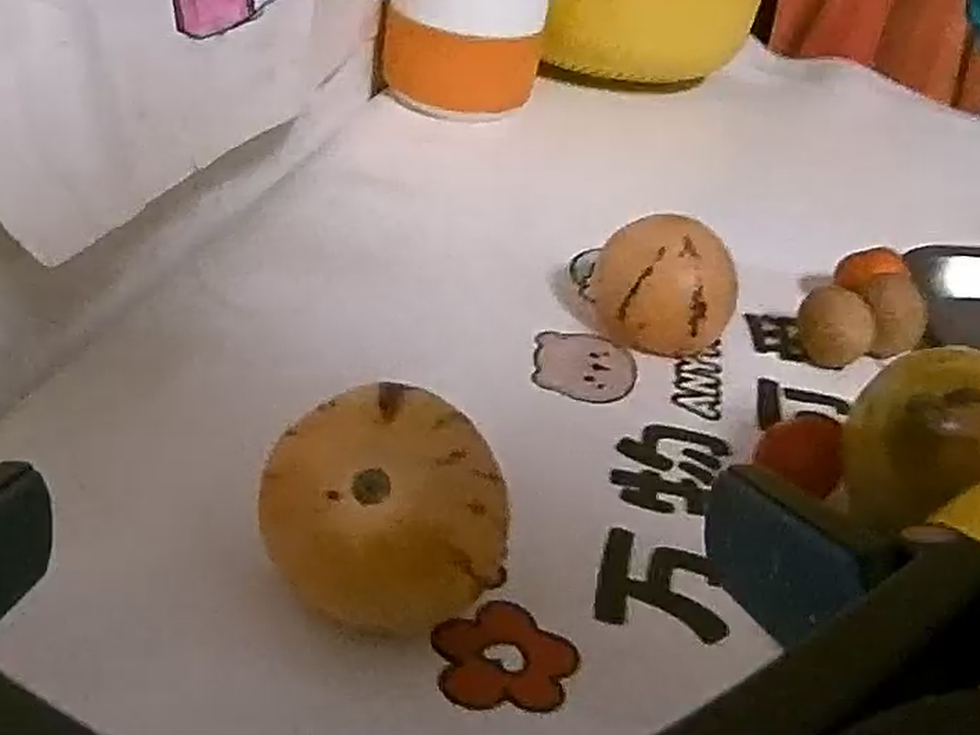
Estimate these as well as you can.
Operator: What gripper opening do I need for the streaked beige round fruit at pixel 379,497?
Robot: 1.8 inches
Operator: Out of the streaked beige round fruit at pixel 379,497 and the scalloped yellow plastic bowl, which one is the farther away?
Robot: The scalloped yellow plastic bowl
